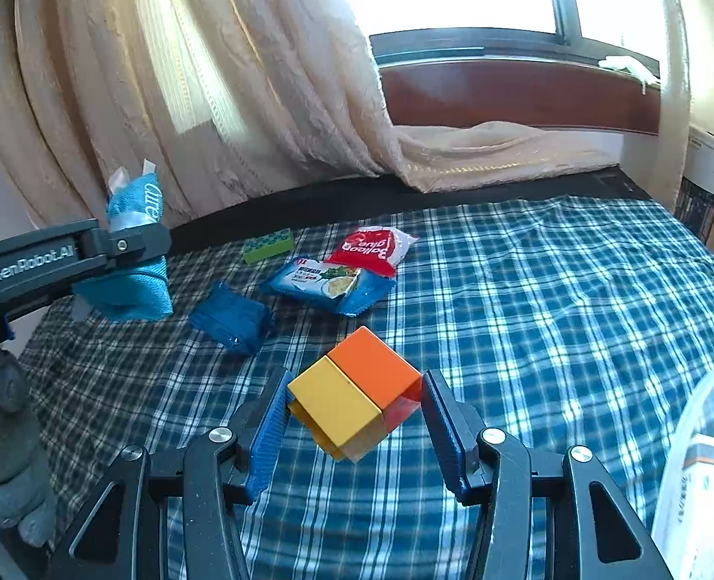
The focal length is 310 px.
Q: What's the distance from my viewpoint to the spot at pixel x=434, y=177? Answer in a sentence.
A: The spot at pixel x=434, y=177 is at a depth of 36.2 cm.
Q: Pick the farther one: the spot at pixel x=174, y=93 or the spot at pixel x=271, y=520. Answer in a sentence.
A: Of the two, the spot at pixel x=174, y=93 and the spot at pixel x=271, y=520, the farther is the spot at pixel x=174, y=93.
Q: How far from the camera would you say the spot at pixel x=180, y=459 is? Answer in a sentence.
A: The camera is separated from the spot at pixel x=180, y=459 by 6.4 cm.
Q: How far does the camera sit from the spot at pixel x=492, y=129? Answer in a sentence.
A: The spot at pixel x=492, y=129 sits 35.6 cm from the camera.
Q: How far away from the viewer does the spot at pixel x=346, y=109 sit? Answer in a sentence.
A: The camera is separated from the spot at pixel x=346, y=109 by 30.2 cm.
